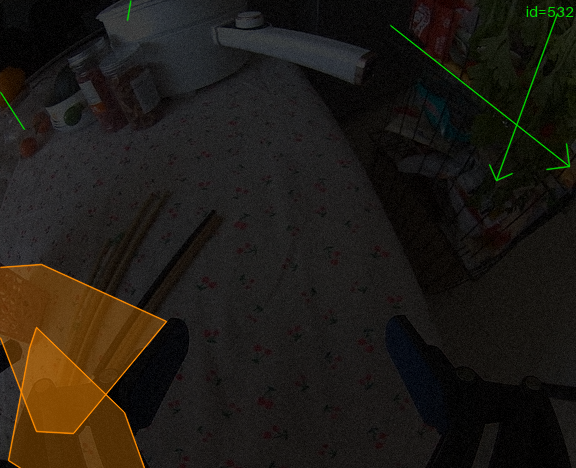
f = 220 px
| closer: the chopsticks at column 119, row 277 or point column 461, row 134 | the chopsticks at column 119, row 277 |
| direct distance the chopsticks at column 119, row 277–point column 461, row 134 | 17 in |
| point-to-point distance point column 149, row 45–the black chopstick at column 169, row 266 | 11 in |
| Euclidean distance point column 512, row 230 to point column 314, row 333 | 11 in |
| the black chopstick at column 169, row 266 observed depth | 9 in |
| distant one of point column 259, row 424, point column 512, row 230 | point column 512, row 230 |
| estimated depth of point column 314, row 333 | 8 in |
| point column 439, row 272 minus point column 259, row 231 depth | 7 in |
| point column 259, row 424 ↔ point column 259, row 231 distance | 7 in |
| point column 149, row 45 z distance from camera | 9 in |
